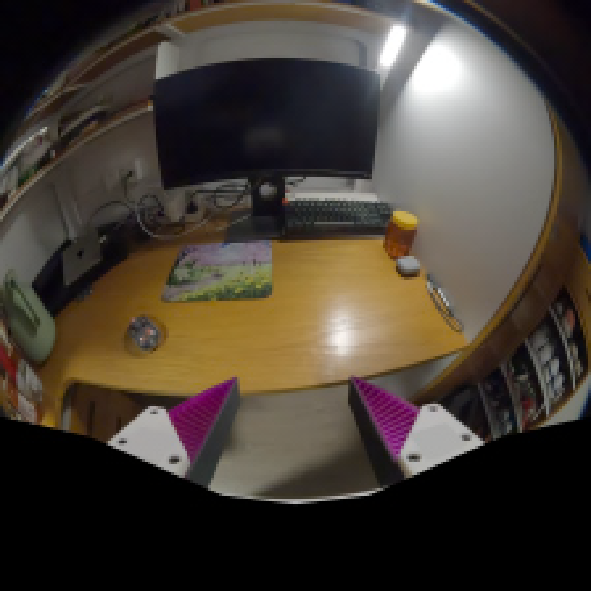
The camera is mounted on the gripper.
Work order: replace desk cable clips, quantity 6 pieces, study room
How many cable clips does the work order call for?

The work order calls for 6 cable clips.

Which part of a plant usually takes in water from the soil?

The roots

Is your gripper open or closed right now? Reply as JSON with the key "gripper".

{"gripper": "open"}

Camera distance of the spot at (492, 275)?

0.339m

What is the depth value of the light-brown wooden tabletop @ (291, 317)?

0.457m

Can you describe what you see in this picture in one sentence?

A wooden desk holds a large dark monitor, a keyboard, a floral mouse pad and a few small items, with shelves on the left and my two gripper fingers in the foreground.

